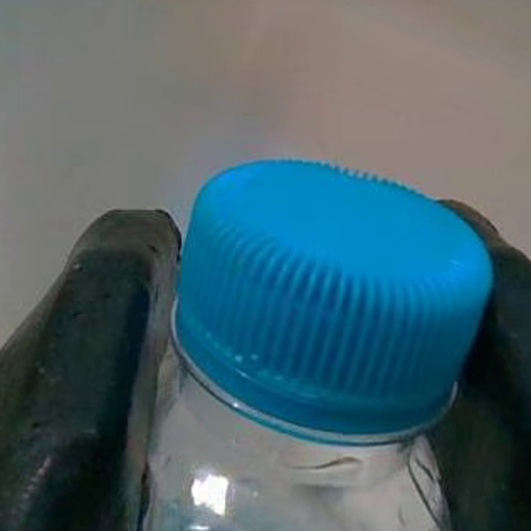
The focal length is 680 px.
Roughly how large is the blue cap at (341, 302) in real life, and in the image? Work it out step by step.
Real size ≈ 3.0 cm
Edge pixels: (183, 263), (474, 336)
Size in the image = √((474 - 183)² + (336 - 263)²) = 300 px
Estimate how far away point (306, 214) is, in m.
0.068
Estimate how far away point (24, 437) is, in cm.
5.8
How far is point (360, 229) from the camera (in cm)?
6.7
